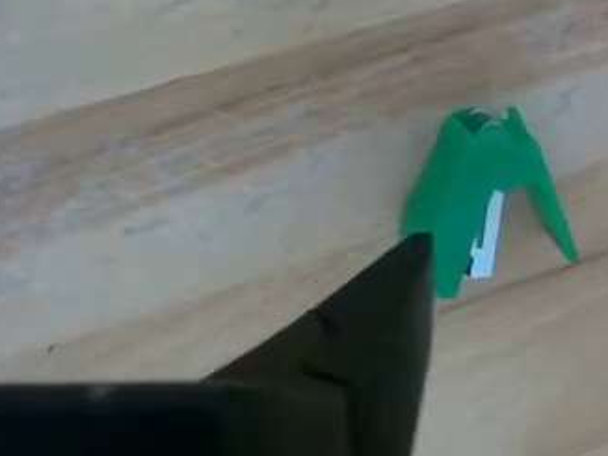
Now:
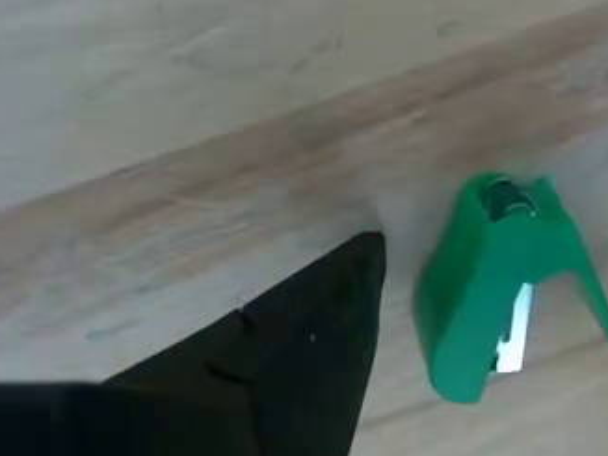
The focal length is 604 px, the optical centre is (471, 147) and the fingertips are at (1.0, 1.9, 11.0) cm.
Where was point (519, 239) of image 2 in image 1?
[493, 150]
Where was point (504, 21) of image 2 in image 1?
out of view
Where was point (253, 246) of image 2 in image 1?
[272, 158]
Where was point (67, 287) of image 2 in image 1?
[114, 184]
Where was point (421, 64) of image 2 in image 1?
[417, 12]
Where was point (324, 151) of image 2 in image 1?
[336, 79]
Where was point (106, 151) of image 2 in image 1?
[162, 64]
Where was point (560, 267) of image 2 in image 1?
[527, 181]
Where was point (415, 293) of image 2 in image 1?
[404, 207]
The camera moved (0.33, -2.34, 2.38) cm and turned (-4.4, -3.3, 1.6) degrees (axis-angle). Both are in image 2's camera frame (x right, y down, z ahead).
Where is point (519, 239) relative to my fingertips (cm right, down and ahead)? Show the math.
Match in image 1: (493, 150)
Lens distortion: small
Without the rotation = (493, 150) rotated by (4.4, 3.3, -1.6) degrees = (527, 102)
Parallax in y = 102 - 239 = -137 px
Pixels from centre = 102 - 147 = -45 px
Depth = (focal length * move down - pixels from centre * move ahead) / parallax = (604 * (-2.34) - (-45) * 2.38) / (-137) = (-1413.36 - (-107.1)) / (-137) = -1306.26 / (-137) = 9.5 cm
Right of the camera = (x - centre x) * depth / focal length = (519 - 471) * 9.5 / 604 = 0.8 cm
Down from the camera = (y - centre y) * depth / focal length = (239 - 147) * 9.5 / 604 = 1.4 cm
From the fingertips = (right, down, depth) - fingertips = (0.8, 1.4, 9.5) - (1.0, 1.9, 11.0) = (-0.2, -0.5, -1.5) cm
Between the fingers? yes
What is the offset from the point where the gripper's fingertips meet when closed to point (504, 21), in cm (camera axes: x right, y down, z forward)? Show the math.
Match in image 1: out of view, so can't triangulate
Depth ~ 9.7 cm
Right of the camera = (x - centre x) * depth / focal length = (504 - 471) * 9.7 / 604 = 0.5 cm
Down from the camera = (y - centre y) * depth / focal length = (21 - 147) * 9.7 / 604 = -2.0 cm
From the fingertips = (right, down, depth) - fingertips = (0.5, -2.0, 9.7) - (1.0, 1.9, 11.0) = (-0.5, -3.9, -1.3) cm
Between the fingers? no
